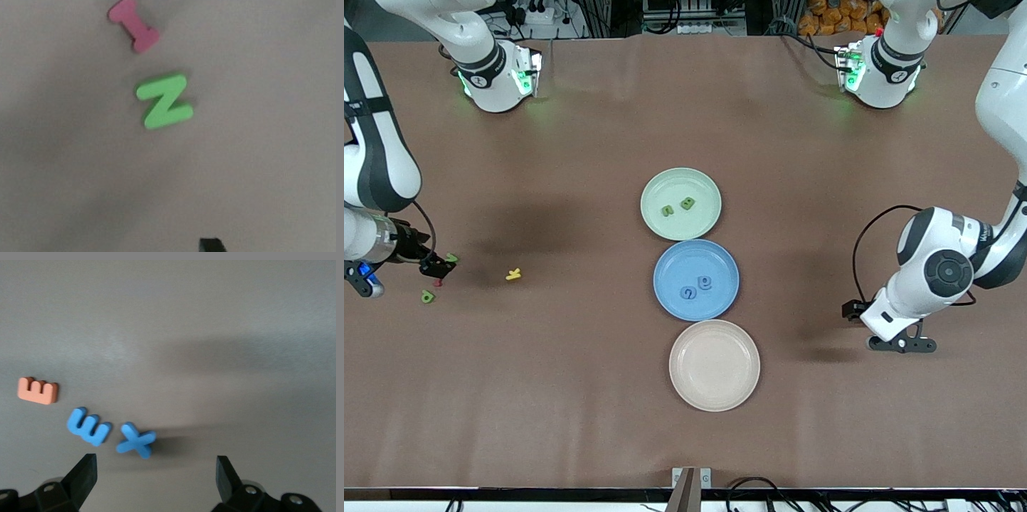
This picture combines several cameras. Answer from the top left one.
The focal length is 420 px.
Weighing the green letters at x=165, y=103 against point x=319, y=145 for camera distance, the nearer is the green letters at x=165, y=103.
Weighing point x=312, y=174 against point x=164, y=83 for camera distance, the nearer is point x=164, y=83.
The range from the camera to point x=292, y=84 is 28 cm.
